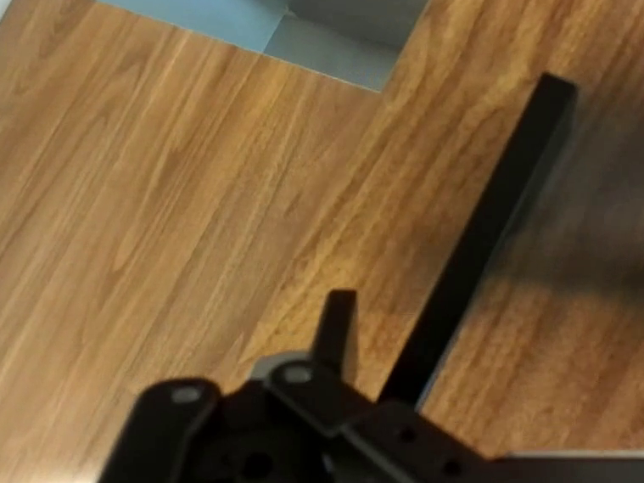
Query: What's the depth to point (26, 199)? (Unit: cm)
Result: Somewhere near 58.7 centimeters.
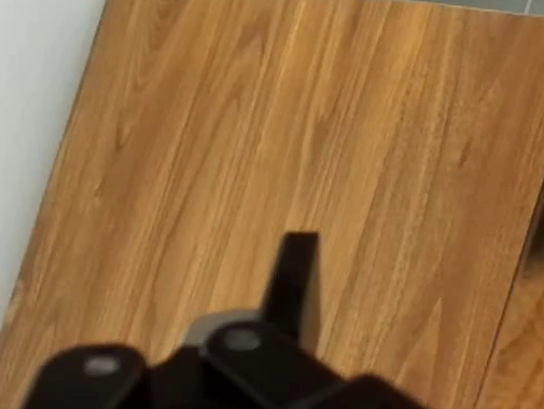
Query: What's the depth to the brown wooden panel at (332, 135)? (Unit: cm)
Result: Somewhere near 56.9 centimeters.
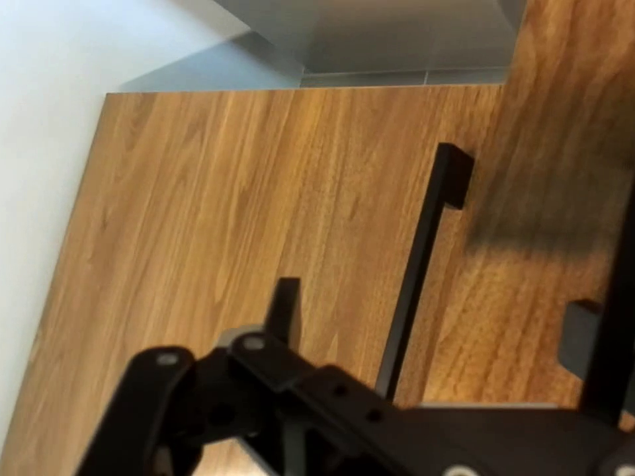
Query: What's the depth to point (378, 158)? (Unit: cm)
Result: Somewhere near 34.9 centimeters.
